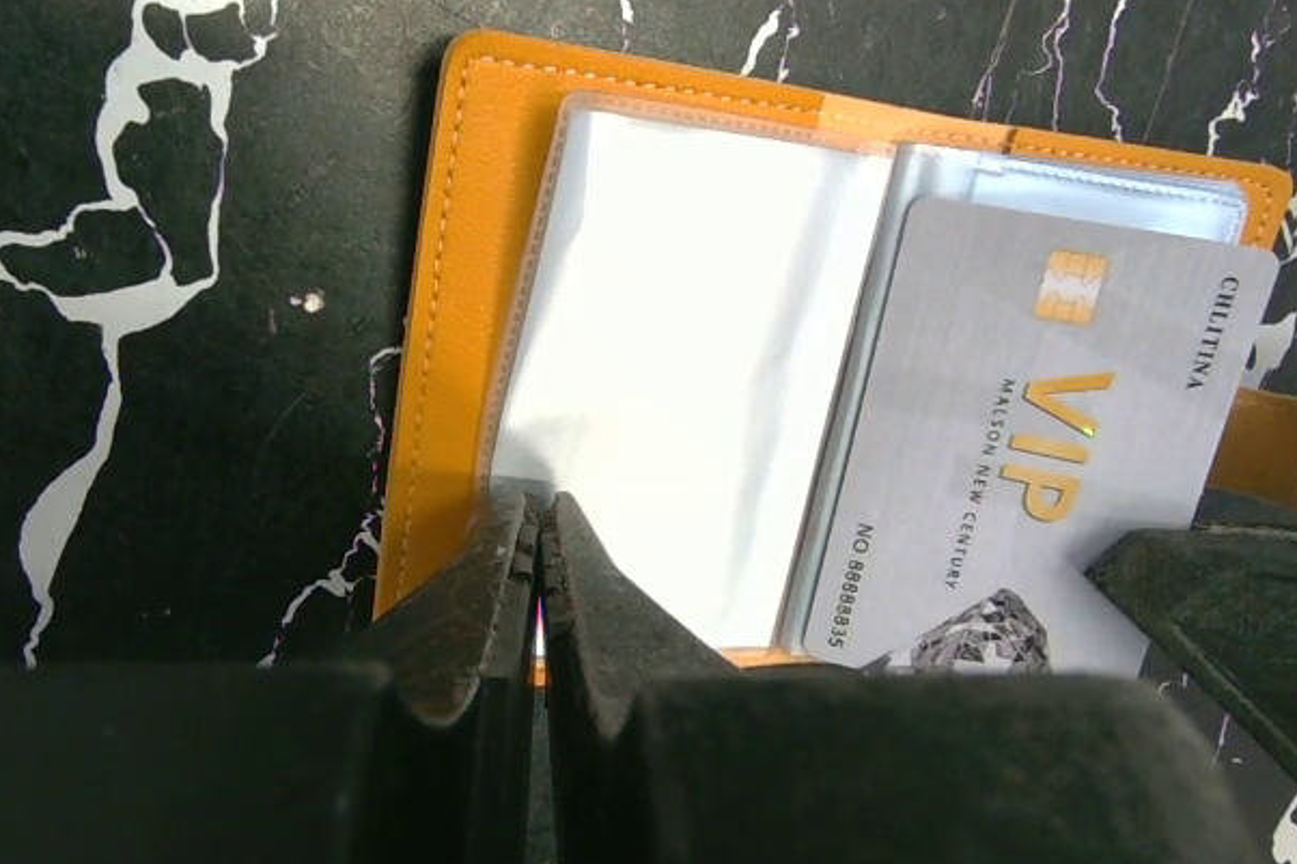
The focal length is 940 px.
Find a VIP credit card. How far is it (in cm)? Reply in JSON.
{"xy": [1065, 326], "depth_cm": 14.7}
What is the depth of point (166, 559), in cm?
13.6
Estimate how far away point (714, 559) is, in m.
0.16
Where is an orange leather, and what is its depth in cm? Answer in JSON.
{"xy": [511, 76], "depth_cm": 12.8}
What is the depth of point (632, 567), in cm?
15.7
